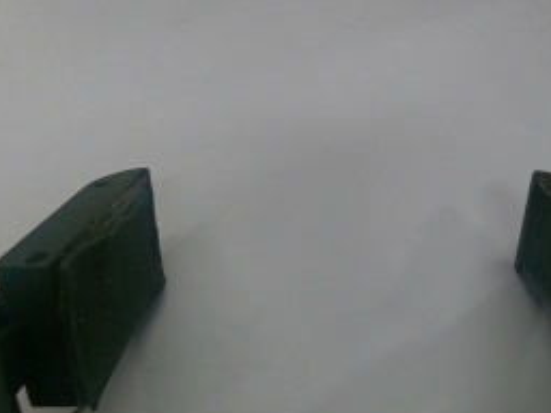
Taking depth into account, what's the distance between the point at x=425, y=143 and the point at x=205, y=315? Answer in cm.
Estimated: 7.3 cm.
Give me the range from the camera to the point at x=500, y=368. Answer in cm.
About 9.2 cm from the camera.
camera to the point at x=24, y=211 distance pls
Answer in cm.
Somewhere near 11.8 cm.
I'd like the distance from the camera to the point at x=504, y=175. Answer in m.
0.118 m from the camera.
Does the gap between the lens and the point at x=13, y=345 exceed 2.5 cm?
yep
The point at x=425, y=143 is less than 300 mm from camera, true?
yep
